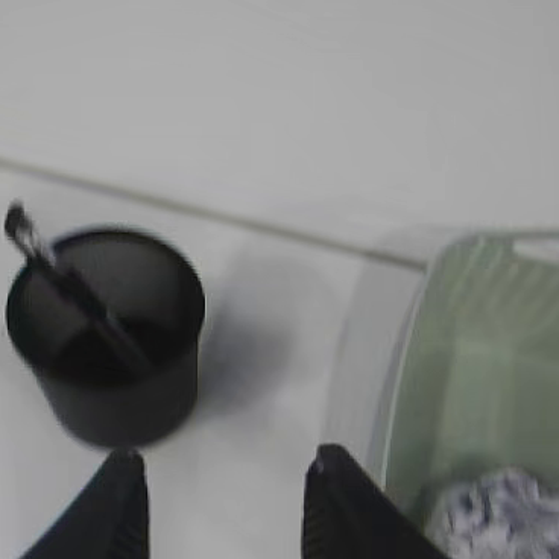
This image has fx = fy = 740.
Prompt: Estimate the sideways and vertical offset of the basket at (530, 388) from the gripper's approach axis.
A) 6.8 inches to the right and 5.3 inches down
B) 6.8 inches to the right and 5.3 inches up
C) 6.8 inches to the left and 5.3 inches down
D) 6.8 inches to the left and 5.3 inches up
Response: A

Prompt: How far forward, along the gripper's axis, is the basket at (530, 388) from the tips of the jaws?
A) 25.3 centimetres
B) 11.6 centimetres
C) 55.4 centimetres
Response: A

